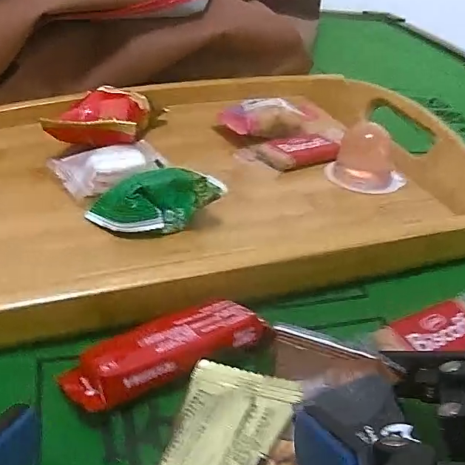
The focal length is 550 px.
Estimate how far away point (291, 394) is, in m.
0.175
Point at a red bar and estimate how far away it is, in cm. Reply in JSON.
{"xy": [166, 351], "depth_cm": 20.3}
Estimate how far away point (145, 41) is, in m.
0.414
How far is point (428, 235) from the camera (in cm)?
25.2
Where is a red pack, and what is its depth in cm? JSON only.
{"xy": [103, 114], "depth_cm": 34.0}
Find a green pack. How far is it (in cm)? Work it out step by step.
Location: (155, 199)
Opposite edges: (91, 203), (218, 198)
Size in pixels = sqrt((218 - 91)**2 + (203 - 198)**2) = 127 px
Physical size ~ 6.6 cm
Depth = focal length * physical size / size in pixels = 550 * 6.6 / 127 = 28.6 cm
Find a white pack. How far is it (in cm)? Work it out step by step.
Location: (107, 166)
Opposite edges: (60, 181), (161, 155)
Size in pixels = sqrt((161 - 60)**2 + (181 - 155)**2) = 104 px
Physical size ~ 6.3 cm
Depth = focal length * physical size / size in pixels = 550 * 6.3 / 104 = 33.3 cm
